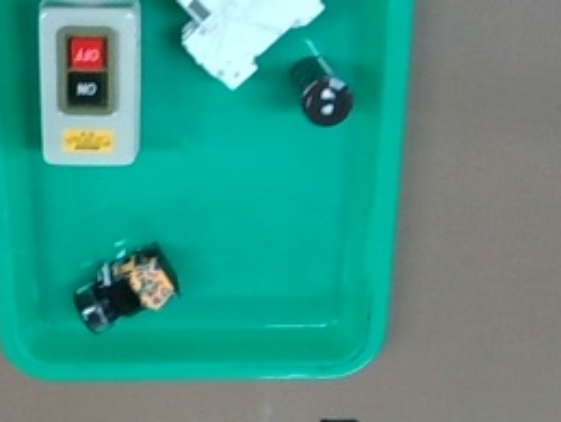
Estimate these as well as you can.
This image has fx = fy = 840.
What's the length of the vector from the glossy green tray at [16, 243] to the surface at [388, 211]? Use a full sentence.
The glossy green tray at [16, 243] and the surface at [388, 211] sit about 9.5in from each other.
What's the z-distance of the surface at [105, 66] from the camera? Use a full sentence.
From the lens, the surface at [105, 66] is about 18.3in away.
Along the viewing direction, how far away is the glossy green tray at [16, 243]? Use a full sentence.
Seen from the camera, the glossy green tray at [16, 243] lies at a depth of 21.1in.
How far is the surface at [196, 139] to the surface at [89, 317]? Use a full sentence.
From the surface at [196, 139] to the surface at [89, 317] it is 5.5in.
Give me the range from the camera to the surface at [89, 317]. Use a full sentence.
The surface at [89, 317] appears at a camera distance of 22.1in.
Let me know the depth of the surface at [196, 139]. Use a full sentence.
From where the picture was taken, the surface at [196, 139] is about 21.5in away.
